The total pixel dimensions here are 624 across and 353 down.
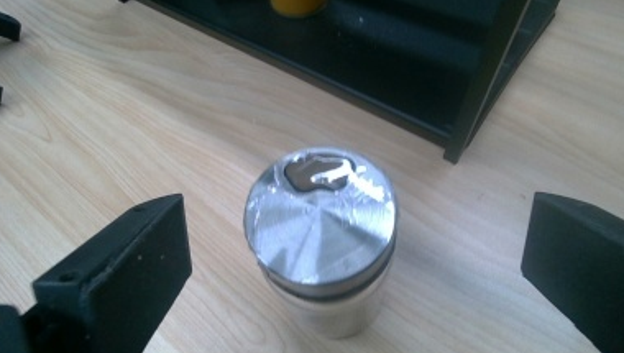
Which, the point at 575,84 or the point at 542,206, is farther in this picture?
the point at 575,84

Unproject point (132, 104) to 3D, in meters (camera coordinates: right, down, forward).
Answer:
(-0.160, -0.065, 0.323)

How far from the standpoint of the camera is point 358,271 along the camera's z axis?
11.5cm

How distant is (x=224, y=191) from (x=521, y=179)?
21.1cm

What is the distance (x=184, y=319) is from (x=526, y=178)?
0.799 feet

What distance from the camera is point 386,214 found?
0.12 metres

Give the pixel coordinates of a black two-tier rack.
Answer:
(467, 64)

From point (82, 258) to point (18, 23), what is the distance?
1.476ft

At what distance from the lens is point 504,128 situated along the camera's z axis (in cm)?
26.7

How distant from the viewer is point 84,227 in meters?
0.26

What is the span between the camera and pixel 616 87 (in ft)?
0.91

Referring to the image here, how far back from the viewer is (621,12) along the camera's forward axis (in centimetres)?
32.3

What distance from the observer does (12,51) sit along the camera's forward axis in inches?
15.05

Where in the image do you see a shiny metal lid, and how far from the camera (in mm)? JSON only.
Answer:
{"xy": [321, 222], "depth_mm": 121}

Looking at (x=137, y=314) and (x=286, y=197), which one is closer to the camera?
(x=137, y=314)

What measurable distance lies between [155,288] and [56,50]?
411 millimetres

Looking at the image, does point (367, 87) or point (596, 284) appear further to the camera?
point (367, 87)

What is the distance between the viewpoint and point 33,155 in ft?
0.99

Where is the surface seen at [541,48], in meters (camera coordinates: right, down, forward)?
(0.202, -0.113, 0.308)
